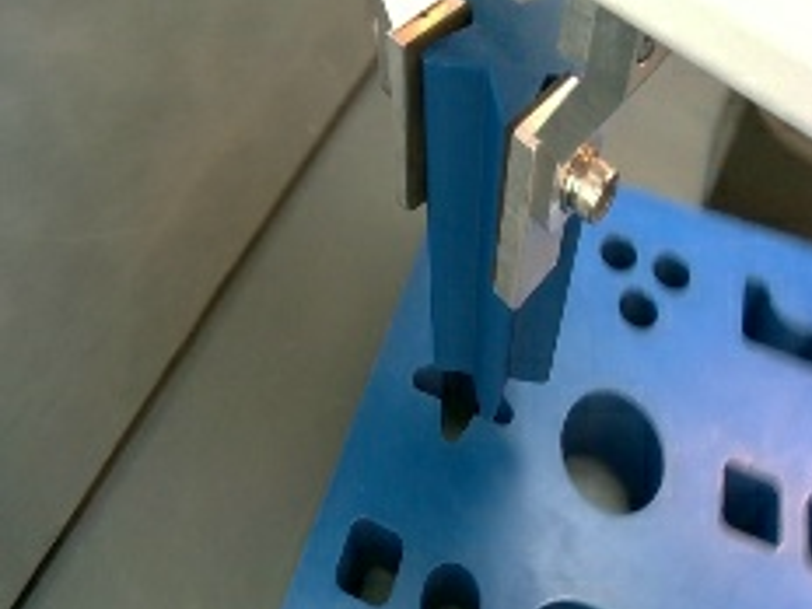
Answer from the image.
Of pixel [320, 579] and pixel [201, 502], pixel [201, 502] is lower.
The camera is 26.1cm above the table.
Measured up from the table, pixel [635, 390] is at 5.0cm.
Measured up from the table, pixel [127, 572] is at 0.0cm.
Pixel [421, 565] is 4.9cm above the table.
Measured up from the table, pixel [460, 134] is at 16.9cm.
